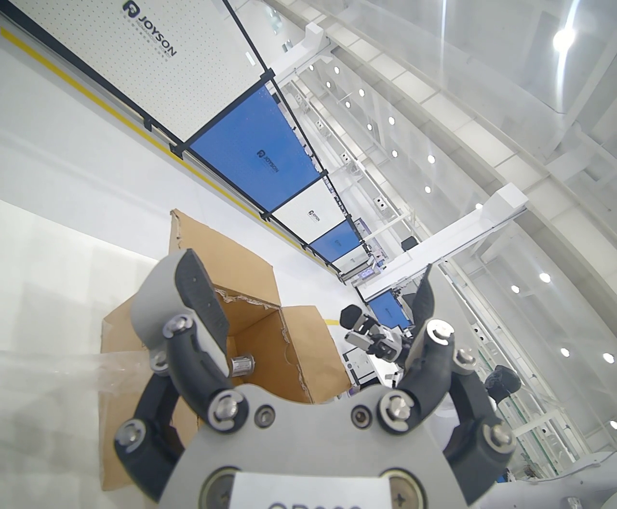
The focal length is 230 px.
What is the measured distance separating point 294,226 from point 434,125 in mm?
6817

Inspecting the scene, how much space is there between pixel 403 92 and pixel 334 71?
3.518m

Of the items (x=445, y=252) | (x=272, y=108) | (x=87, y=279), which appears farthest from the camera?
(x=445, y=252)

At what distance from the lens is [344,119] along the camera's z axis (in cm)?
965.0

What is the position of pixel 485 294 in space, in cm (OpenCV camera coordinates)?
(668.1, 154.7, 876.1)

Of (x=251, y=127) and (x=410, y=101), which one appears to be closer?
(x=251, y=127)

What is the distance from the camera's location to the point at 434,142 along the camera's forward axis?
8.166m

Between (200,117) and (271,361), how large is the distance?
7.912 feet

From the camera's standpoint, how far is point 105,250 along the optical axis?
42.3 centimetres

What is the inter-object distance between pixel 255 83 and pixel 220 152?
31.29 inches

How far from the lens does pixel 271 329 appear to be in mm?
564

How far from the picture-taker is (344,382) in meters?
0.586

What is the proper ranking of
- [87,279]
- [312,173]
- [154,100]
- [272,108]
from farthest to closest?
1. [312,173]
2. [272,108]
3. [154,100]
4. [87,279]

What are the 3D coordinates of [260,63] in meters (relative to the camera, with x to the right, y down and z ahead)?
(-0.466, -1.664, 1.925)

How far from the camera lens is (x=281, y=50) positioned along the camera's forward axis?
801.6 cm

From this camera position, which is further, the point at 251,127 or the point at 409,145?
the point at 409,145

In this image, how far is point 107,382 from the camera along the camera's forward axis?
0.302 m

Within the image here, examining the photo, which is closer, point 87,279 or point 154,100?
point 87,279

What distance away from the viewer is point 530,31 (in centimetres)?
403.8

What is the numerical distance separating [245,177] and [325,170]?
45.40 inches

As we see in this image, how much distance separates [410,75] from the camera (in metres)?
7.492

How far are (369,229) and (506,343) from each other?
21.510 feet

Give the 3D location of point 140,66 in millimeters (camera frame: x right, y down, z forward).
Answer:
(-1307, -1426, 1607)
